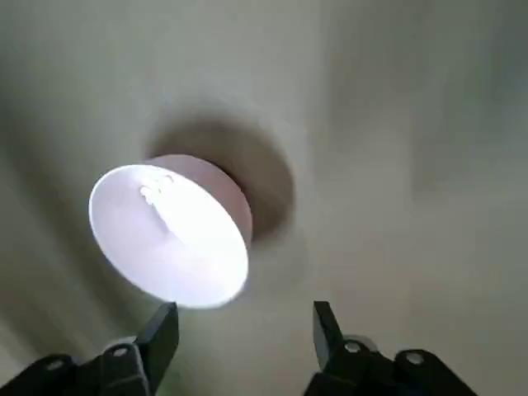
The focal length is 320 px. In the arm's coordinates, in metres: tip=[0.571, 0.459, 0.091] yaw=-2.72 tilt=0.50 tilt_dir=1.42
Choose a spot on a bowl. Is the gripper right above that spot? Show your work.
Bowl: pixel (169, 239)
Going straight down, the gripper lands at: (288, 215)
Offset right in the image ≈ -0.094 m
Offset up in the image ≈ -0.032 m
Image right, in the arm's axes = (cos(yaw), sin(yaw)) = (cos(-2.72), sin(-2.72)) = (-0.912, -0.409)
Image up, in the arm's axes = (-sin(yaw), cos(yaw)) = (0.409, -0.912)
Move = offset right × image right + offset up × image up = -0.094 × (-0.912, -0.409) + (-0.032) × (0.409, -0.912) = (0.073, 0.068) m
New position = tip + move = (0.571, 0.459) + (0.073, 0.068) = (0.644, 0.527) m
Distance to move = √(0.073² + 0.068²) = 0.100 m
Lined up (within 0.02 m)? 0.100 ≥ 0.02, so no
